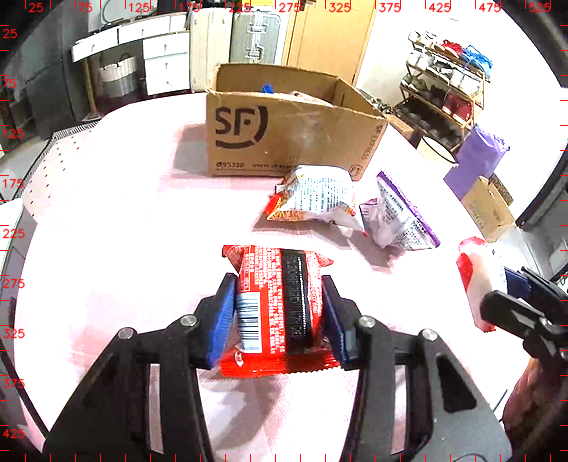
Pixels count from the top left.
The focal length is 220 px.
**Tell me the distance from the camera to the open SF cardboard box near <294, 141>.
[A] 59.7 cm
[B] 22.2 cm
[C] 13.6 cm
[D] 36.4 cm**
[B]

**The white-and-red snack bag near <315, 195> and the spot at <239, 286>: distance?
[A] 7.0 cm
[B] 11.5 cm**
[B]

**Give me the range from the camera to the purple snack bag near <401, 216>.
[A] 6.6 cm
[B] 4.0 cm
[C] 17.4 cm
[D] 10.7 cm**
[C]

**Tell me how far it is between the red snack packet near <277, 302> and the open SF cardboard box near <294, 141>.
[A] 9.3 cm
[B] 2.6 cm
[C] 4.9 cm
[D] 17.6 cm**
[D]

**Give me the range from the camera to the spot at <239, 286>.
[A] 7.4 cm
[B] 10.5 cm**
[B]

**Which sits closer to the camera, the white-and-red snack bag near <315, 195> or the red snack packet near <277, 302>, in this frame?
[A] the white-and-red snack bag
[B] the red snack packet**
[B]

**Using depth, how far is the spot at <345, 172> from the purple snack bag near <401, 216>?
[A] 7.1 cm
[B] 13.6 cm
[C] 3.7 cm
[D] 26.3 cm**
[A]

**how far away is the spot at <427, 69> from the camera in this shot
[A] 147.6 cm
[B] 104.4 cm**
[B]

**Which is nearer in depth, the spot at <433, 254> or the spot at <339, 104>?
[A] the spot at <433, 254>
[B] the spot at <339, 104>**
[A]

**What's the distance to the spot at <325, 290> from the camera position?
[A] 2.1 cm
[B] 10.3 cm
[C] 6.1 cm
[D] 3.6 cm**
[B]

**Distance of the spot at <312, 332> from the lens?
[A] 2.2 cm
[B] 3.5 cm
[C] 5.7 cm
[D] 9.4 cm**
[D]

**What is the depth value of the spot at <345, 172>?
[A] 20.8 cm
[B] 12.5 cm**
[A]

